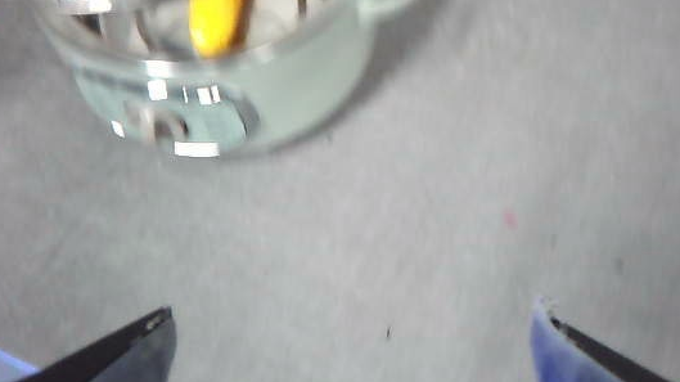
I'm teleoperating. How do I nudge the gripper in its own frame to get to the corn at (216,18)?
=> 4.2 in to the left, then 2.0 in up, then 13.2 in forward.
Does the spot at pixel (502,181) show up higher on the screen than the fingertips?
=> Yes.
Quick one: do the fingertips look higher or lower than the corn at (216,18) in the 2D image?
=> Lower.
